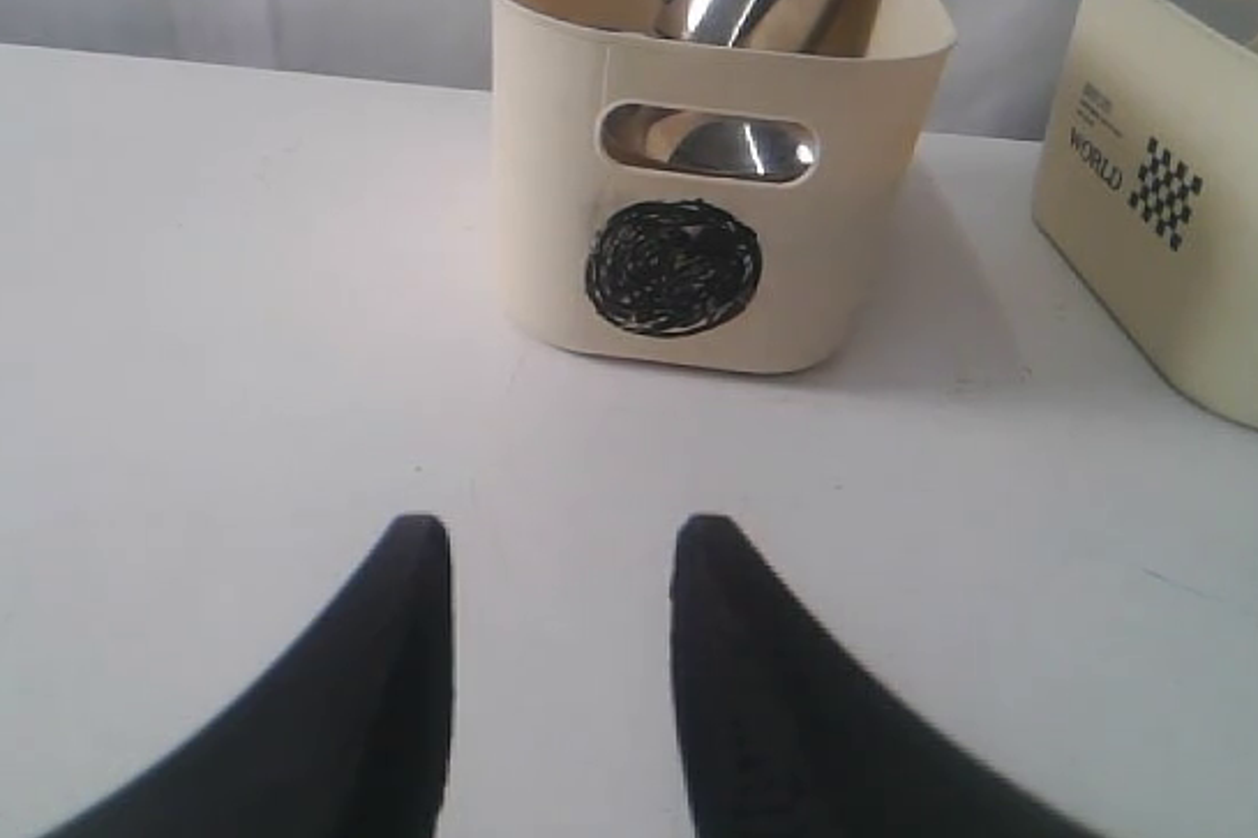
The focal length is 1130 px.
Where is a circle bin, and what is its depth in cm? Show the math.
Location: (640, 262)
Edge pixels: (491, 105), (911, 154)
Apparent size = √((911 - 491)² + (154 - 105)²) = 423 px
True size ≈ 15.8 cm
Distance from the camera = focal length · true size / apparent size = 1130 · 15.8 / 423 = 42.2 cm
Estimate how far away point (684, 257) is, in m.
0.43
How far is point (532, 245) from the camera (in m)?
0.45
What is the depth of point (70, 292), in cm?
48.7
